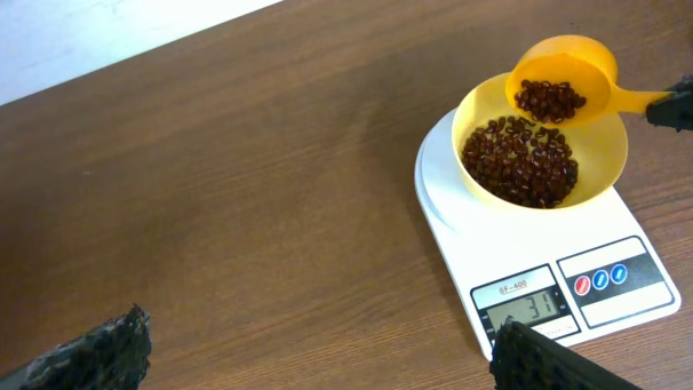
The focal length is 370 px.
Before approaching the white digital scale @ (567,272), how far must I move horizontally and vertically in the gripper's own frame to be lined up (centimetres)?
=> 19.3 to the right and 10.5 down
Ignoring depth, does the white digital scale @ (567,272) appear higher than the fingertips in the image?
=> yes
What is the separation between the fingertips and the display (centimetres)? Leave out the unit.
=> 26.1
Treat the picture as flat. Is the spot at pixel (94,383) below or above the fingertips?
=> below
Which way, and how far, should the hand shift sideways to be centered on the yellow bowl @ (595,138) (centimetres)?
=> 20.8 to the right
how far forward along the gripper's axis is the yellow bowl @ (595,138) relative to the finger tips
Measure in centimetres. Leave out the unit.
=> 20.9
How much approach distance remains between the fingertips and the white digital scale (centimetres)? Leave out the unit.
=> 17.1
